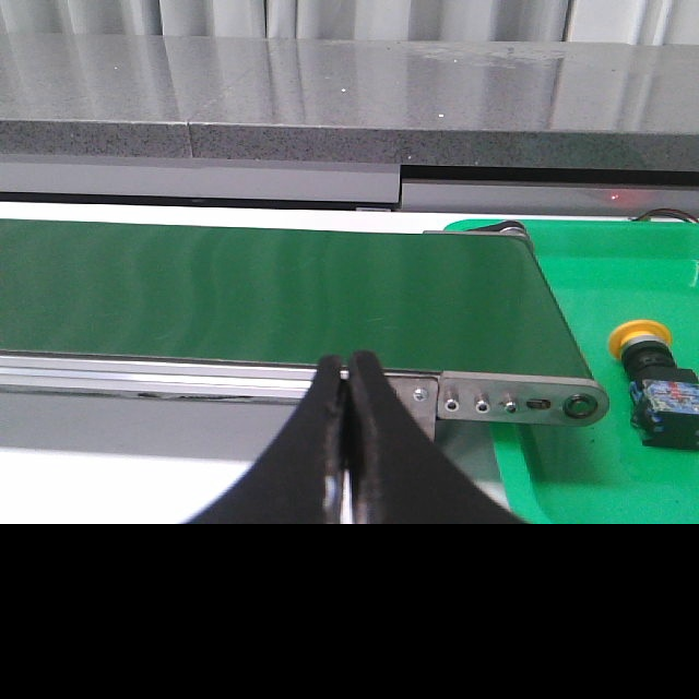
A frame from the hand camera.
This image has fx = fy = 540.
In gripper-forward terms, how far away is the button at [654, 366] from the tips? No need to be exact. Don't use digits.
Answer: Nineteen centimetres
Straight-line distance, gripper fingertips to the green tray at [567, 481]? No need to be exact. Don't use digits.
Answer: Twenty-three centimetres
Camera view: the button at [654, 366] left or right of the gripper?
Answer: Right
